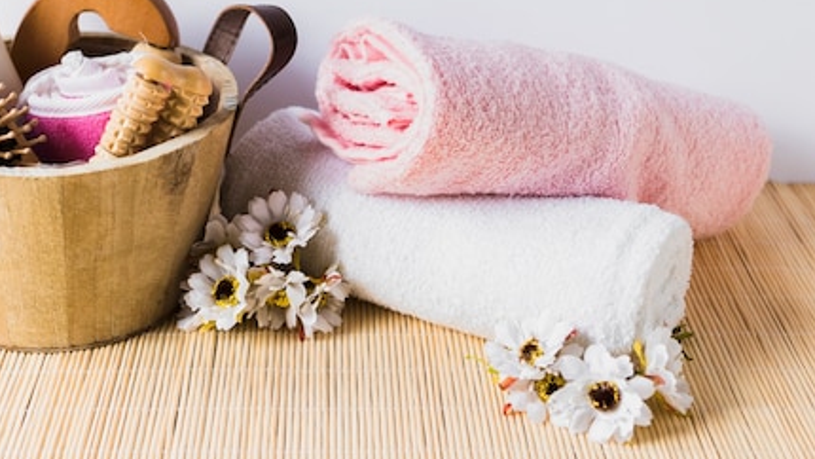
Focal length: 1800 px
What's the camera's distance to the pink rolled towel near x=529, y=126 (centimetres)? ~106.4 centimetres
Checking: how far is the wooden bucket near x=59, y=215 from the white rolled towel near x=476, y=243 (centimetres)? ~24.4 centimetres
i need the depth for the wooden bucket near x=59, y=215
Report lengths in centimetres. ~100.4 centimetres
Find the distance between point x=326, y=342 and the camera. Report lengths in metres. ~1.075 metres
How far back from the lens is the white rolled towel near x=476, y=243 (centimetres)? ~105.7 centimetres
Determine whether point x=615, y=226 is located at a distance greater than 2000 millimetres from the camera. no
